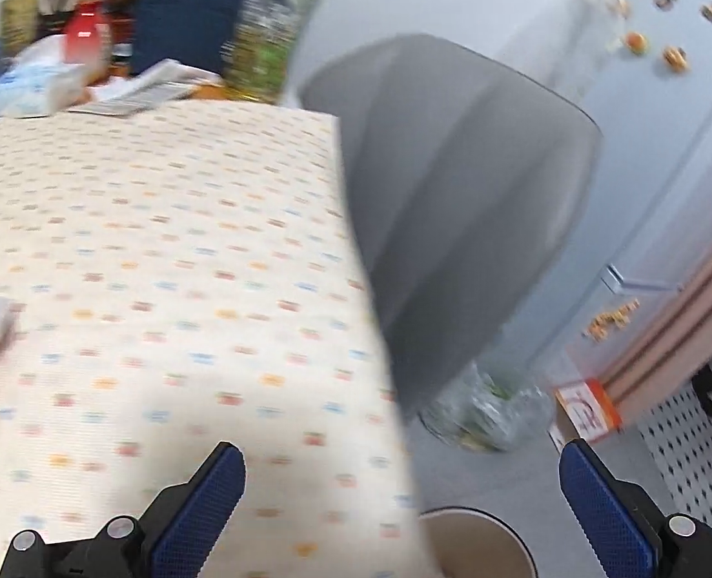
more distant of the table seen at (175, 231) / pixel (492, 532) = pixel (492, 532)
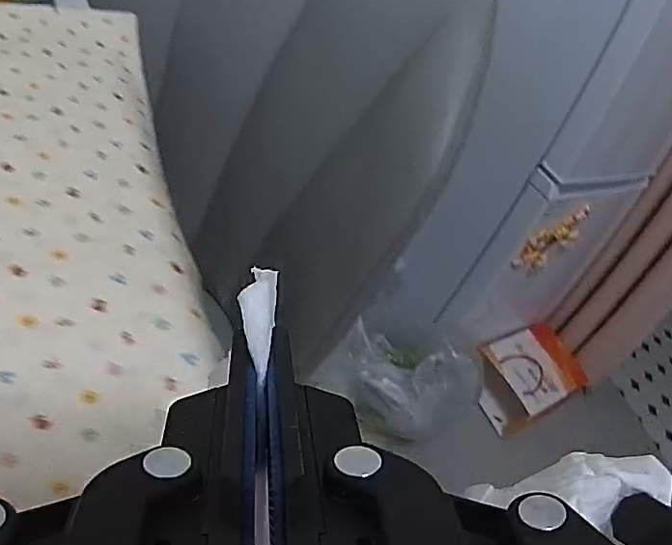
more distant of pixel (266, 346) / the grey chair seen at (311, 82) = grey chair seen at (311, 82)
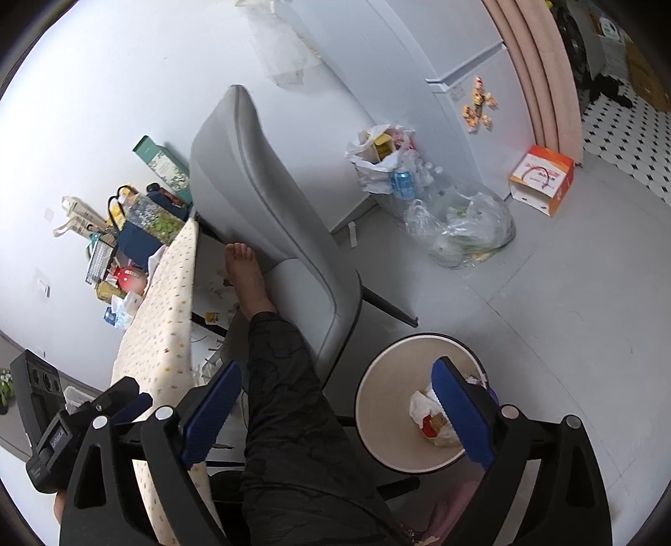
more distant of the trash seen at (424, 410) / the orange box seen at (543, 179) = orange box
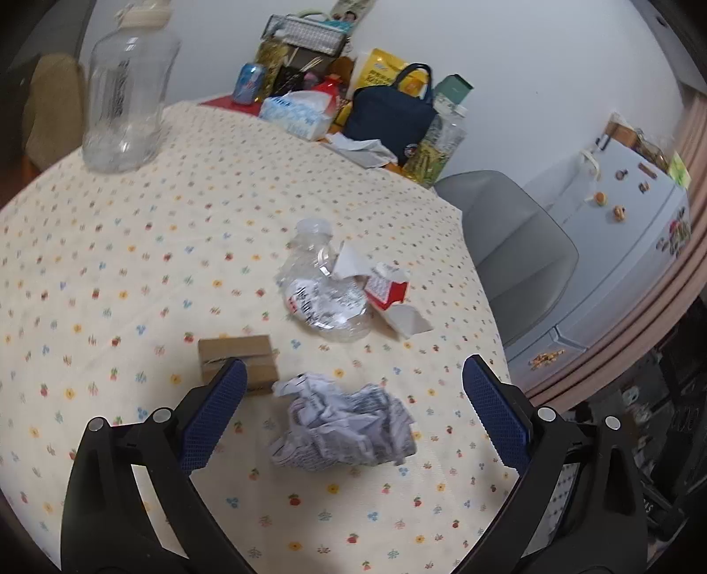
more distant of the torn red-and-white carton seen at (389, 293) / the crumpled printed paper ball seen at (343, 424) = torn red-and-white carton
